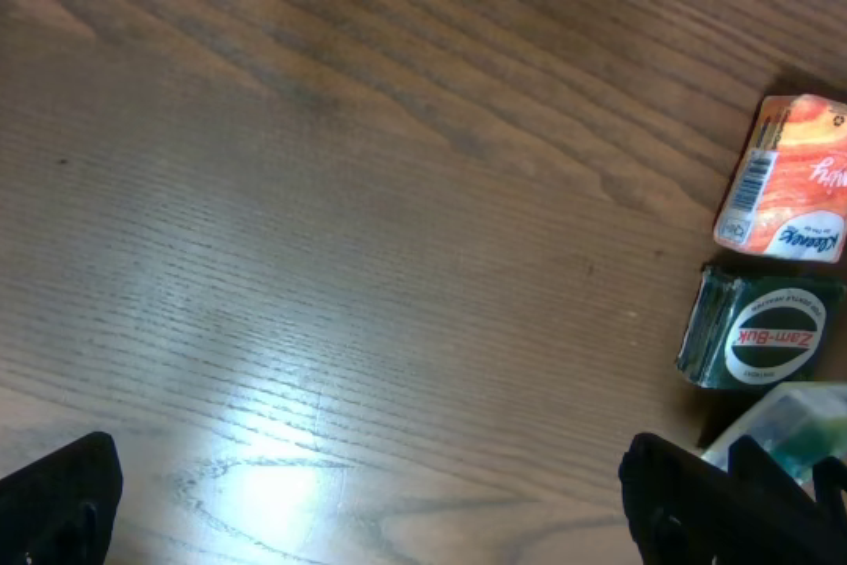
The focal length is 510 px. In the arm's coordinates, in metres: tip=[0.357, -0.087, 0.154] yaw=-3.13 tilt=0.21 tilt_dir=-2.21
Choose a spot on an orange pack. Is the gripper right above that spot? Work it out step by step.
Orange pack: pixel (799, 173)
Where the gripper would land: (321, 256)
Error right in the picture ≈ 0.221 m
Error up in the picture ≈ 0.044 m
Picture right, in the arm's axes = (cos(yaw), sin(yaw)) = (cos(-3.13), sin(-3.13)) = (-1.000, -0.012)
Picture up, in the arm's axes = (-sin(yaw), cos(yaw)) = (0.012, -1.000)
Move = error right · picture right + error up · picture up = 0.221 · (-1.000, -0.012) + 0.044 · (0.012, -1.000) = (-0.220, -0.047) m
Target = tip + move = (0.357, -0.087) + (-0.220, -0.047) = (0.137, -0.134) m
Distance to move = √((-0.220)² + (-0.047)²) = 0.225 m
Lined up (within 0.02 m)? 0.225 ≥ 0.02, so no
